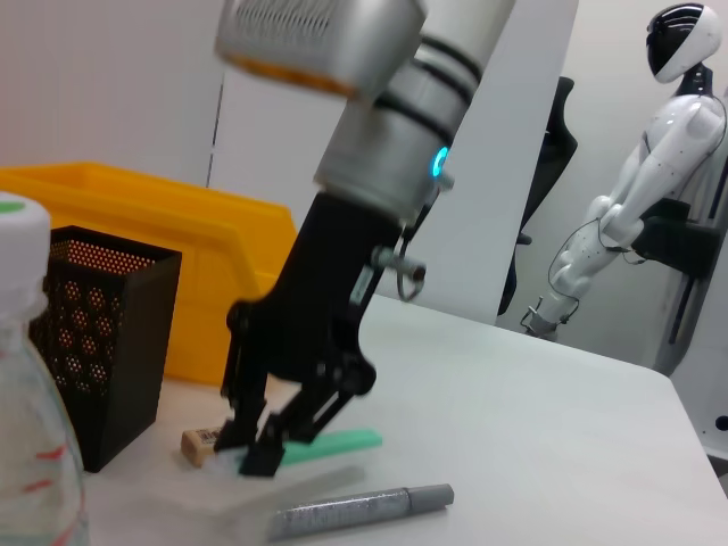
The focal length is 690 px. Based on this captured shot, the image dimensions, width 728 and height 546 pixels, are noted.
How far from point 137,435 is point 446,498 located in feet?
0.60

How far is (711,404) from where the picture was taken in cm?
183.7

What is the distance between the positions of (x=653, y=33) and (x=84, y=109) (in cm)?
169.0

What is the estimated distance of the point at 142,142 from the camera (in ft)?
2.47

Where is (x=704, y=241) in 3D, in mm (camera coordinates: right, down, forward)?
(891, -88, 1793)

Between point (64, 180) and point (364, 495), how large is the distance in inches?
14.09

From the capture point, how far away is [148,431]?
41.7 cm

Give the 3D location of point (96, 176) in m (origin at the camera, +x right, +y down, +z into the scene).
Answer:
(-0.220, -0.084, 0.591)

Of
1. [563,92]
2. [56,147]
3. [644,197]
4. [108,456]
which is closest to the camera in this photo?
[108,456]

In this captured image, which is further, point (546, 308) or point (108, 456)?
point (546, 308)

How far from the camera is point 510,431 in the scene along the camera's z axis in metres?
0.52

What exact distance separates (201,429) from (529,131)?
529 mm

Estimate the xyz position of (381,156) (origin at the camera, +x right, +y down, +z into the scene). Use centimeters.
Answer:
(1.2, -5.7, 32.8)

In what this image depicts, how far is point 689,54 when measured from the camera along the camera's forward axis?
1816mm

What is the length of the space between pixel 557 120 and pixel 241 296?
184.7 centimetres

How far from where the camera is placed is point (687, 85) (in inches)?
72.74

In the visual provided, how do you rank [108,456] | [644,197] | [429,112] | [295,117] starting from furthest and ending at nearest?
[644,197] → [295,117] → [108,456] → [429,112]

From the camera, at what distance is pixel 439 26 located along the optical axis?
1.068 ft

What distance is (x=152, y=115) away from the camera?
75.6cm

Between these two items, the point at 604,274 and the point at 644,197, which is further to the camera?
the point at 604,274

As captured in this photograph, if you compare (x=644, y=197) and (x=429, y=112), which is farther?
(x=644, y=197)

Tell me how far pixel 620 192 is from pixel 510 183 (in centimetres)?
127.2

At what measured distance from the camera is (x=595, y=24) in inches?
88.71
